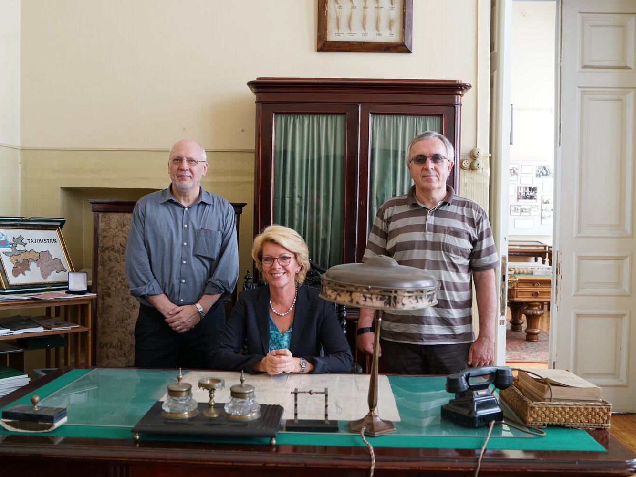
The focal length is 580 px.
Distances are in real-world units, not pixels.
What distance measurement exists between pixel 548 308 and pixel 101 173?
7.17 metres

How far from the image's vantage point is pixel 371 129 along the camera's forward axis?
11.9ft

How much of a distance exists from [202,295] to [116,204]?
1084 millimetres

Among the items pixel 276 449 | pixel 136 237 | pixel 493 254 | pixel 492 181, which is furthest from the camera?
pixel 492 181

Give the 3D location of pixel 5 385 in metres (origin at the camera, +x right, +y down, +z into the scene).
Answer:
(-1.77, 0.83, 3.28)

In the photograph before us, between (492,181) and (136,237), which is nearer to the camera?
(136,237)

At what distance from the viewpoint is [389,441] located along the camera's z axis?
157 centimetres

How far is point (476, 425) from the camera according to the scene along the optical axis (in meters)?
1.68

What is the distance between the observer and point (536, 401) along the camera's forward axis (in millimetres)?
1709

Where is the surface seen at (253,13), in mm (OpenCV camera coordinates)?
(-456, -1584, 4050)

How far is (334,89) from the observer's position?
3.61 metres

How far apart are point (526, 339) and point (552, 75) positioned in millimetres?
4949

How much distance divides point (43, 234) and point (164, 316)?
4.19 feet

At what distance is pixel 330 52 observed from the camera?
13.2ft

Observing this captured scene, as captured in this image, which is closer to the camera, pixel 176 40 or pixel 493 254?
pixel 493 254

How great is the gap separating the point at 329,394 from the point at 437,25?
3012 millimetres

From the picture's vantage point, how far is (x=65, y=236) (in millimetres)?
4323

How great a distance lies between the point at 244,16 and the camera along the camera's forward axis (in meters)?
4.05

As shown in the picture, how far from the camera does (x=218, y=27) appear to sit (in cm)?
406

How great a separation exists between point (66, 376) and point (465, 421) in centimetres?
146

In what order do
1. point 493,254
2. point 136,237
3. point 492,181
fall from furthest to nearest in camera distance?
point 492,181, point 136,237, point 493,254

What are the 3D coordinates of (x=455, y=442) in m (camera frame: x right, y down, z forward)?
(0.38, 0.56, 1.58)

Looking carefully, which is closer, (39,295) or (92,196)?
(39,295)
